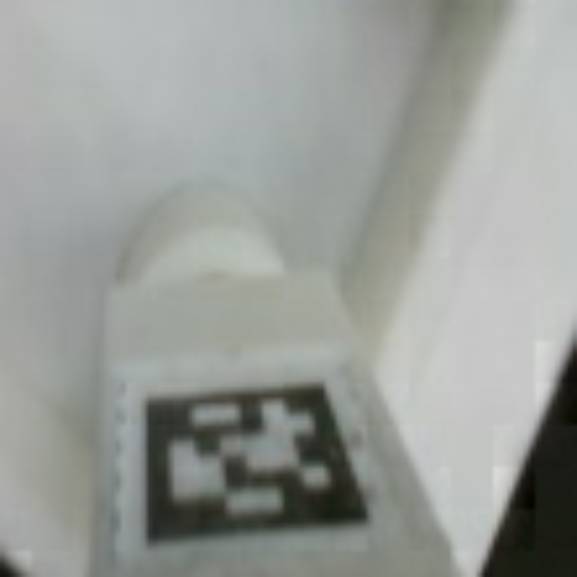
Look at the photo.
The z-distance from the camera to point (537,123) is 13.2 cm.
The z-distance from the camera to point (385,102) is 15.5 cm.
The z-distance from the camera to point (479,553) is 14.0 cm.
